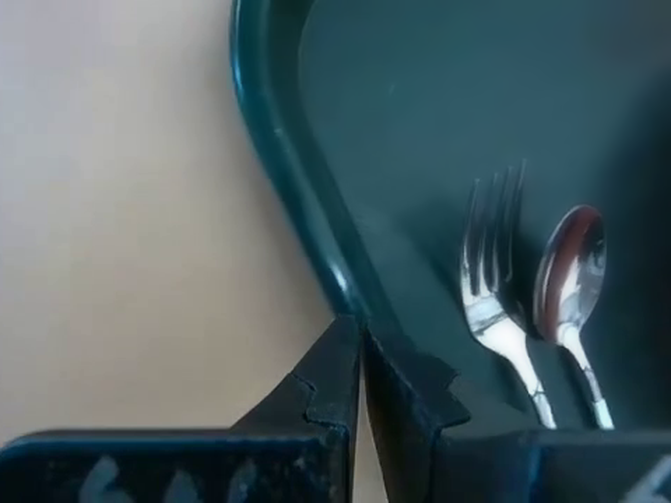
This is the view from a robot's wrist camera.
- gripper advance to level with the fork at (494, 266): 5.6 centimetres.
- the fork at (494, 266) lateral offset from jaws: 5.3 centimetres to the right.
